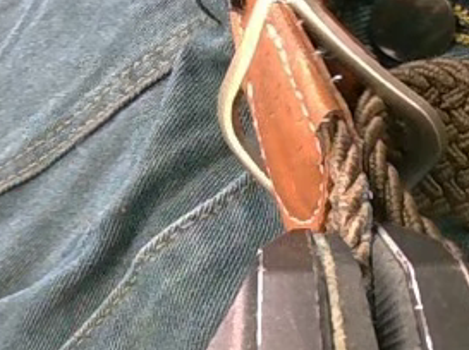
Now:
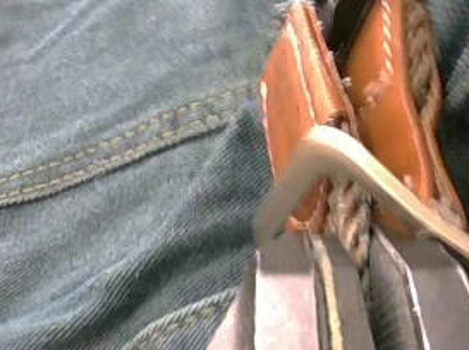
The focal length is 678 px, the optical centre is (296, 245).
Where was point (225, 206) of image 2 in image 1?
[187, 133]
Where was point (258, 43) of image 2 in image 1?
out of view
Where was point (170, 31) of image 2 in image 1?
out of view
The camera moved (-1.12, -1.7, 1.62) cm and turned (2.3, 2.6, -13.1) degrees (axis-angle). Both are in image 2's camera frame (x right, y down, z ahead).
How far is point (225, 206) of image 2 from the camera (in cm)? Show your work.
Match in image 1: (187, 133)
Lens distortion: small
Without the rotation = (187, 133) rotated by (-2.3, -2.6, 13.1) degrees = (182, 135)
Disparity in y = 135 - 206 = -71 px
Pixels from centre = 135 - 245 = -110 px
Depth = (focal length * move down - pixels from centre * move ahead) / disparity = (678 * (-1.7) - (-110) * 1.62) / (-71) = (-1152.6 - (-178.2)) / (-71) = -974.4 / (-71) = 13.7 cm
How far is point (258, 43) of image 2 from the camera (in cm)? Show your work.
Match in image 1: out of view, so can't triangulate
Depth by eye ~ 15.9 cm
